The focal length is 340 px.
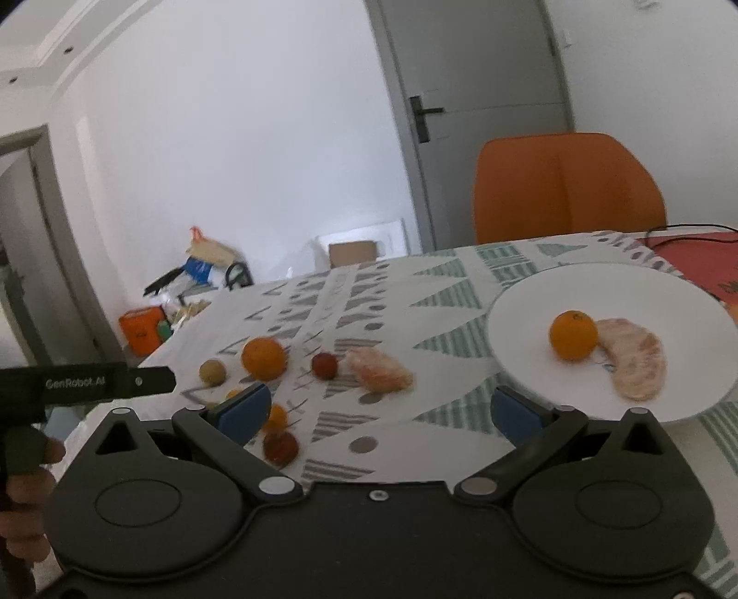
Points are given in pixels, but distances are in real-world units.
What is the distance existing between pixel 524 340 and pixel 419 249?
5.029 ft

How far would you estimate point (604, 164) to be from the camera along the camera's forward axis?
2.039 ft

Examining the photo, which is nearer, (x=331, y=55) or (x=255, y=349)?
(x=255, y=349)

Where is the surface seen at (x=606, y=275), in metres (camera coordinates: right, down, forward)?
(0.210, -0.027, 0.269)

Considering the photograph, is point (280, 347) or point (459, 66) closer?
point (280, 347)

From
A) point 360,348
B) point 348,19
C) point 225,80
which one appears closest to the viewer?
point 360,348

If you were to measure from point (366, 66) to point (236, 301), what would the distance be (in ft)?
4.639

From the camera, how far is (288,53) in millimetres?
1358

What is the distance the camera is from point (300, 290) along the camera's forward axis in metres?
0.498

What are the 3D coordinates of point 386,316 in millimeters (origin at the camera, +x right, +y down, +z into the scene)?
(8, 13, 358)

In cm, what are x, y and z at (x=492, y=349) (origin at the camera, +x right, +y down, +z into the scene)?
(7.2, 2.9, 21.0)

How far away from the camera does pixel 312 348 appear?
33.2 cm

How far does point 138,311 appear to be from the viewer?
2.125 metres

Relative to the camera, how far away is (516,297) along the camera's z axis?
272 millimetres

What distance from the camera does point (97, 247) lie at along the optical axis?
193.3 centimetres

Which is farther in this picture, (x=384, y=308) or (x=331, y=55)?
(x=331, y=55)

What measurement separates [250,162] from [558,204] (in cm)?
155.1

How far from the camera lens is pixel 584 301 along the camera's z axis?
266mm

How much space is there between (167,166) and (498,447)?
2221 millimetres

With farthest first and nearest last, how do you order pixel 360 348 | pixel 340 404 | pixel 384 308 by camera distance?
pixel 384 308, pixel 360 348, pixel 340 404

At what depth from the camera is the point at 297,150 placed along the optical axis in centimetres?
159.3

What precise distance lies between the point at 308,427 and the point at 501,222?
22.43 inches

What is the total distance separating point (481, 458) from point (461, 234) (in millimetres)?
1595
